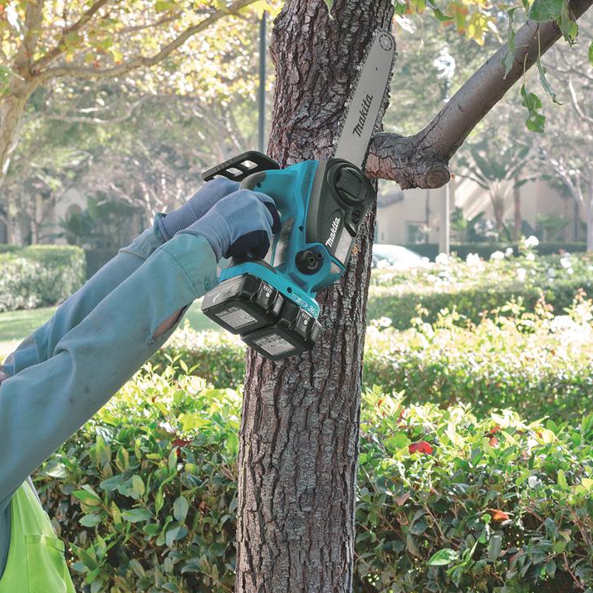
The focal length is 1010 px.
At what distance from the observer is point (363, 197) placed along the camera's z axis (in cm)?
205

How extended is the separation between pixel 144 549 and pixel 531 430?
1.43 meters

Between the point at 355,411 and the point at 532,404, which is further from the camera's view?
the point at 532,404

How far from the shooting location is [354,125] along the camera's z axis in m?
2.35

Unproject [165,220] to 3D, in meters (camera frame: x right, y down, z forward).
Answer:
(-0.28, -0.16, 2.16)

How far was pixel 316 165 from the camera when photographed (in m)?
1.98

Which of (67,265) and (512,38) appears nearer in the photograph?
(512,38)

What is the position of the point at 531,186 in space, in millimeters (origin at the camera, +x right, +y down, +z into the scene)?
(12786, -5990, 56255)

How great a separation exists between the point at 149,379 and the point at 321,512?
2.68 meters

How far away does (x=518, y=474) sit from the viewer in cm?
301

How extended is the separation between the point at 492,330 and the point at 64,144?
823 inches

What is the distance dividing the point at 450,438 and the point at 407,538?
0.52 m

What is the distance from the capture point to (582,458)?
10.8 feet

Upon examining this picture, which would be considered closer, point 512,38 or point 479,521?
point 512,38

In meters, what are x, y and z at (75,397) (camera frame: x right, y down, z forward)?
(-0.36, 0.16, 1.62)

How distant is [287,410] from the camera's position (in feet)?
8.11

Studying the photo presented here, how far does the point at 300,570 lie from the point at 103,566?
1.08 m

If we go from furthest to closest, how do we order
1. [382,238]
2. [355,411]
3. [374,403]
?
[382,238]
[374,403]
[355,411]

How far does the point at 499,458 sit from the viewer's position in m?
3.17

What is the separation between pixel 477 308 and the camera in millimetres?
13639

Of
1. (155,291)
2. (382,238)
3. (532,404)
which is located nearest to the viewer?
(155,291)

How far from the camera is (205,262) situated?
1683 mm

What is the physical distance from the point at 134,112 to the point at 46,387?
26649mm
